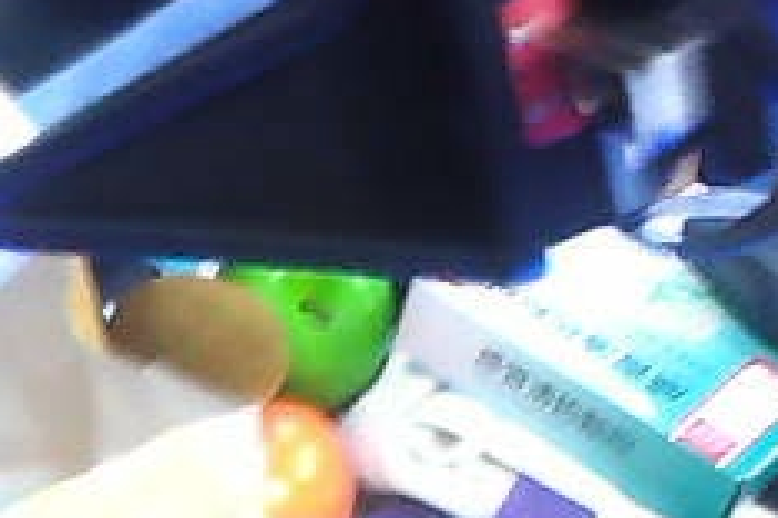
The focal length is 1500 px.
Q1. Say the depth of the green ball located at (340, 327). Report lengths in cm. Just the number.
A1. 60.8

